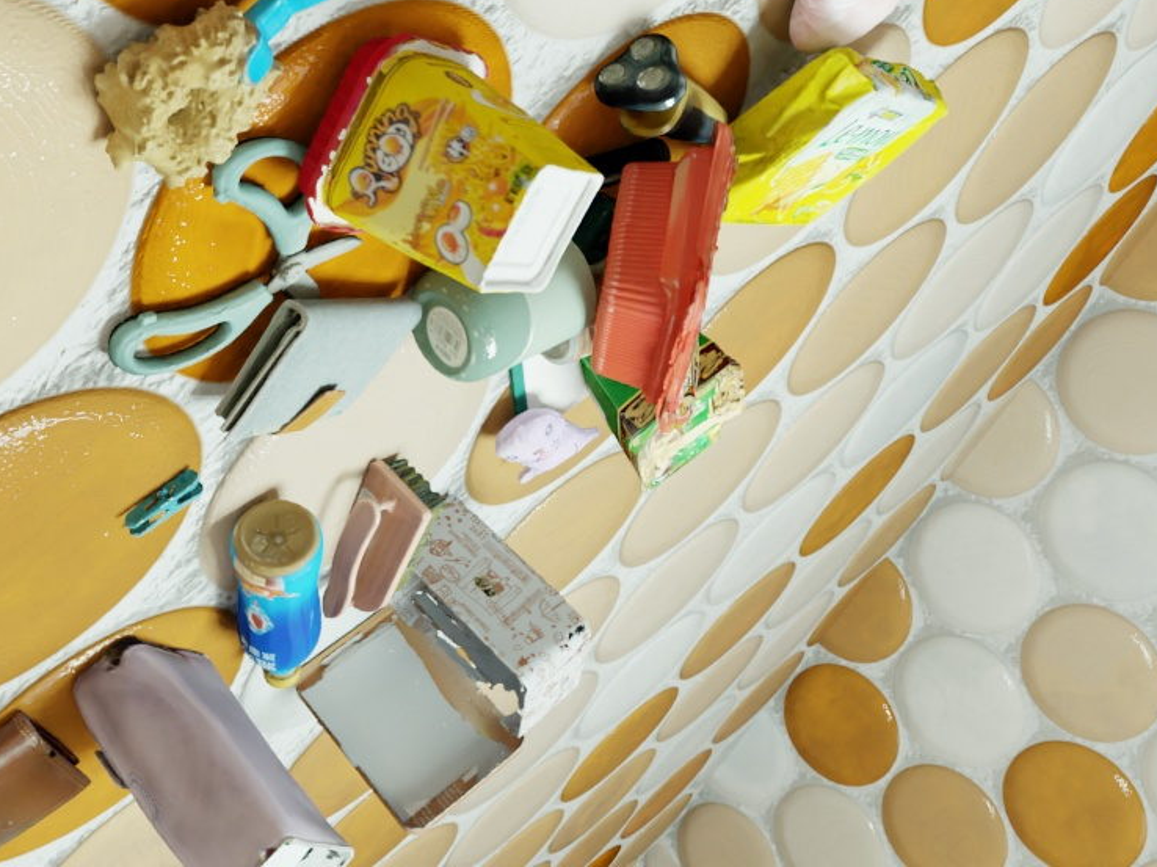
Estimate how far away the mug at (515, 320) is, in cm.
98.1
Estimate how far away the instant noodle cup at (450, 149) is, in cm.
77.2
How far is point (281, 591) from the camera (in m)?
1.040
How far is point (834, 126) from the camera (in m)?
1.086
